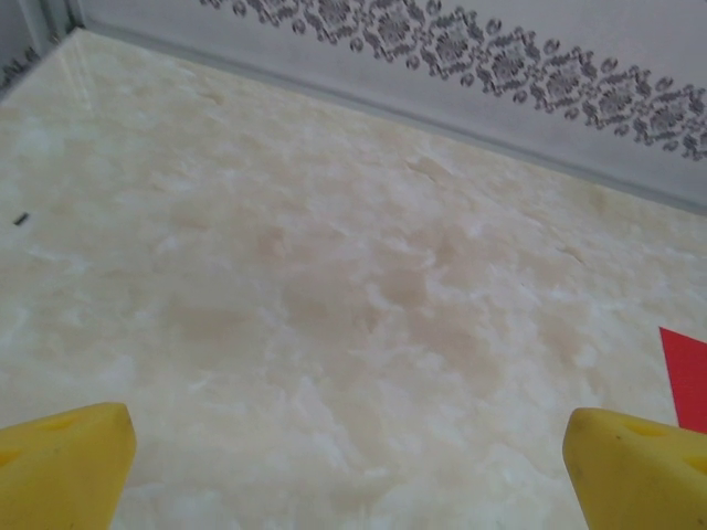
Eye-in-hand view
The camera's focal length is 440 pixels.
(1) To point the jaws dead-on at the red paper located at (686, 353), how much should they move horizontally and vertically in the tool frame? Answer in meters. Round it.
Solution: Shift 0.29 meters right and 0.15 meters down.
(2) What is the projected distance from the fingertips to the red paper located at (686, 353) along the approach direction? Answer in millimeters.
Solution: Estimated 230 millimeters.
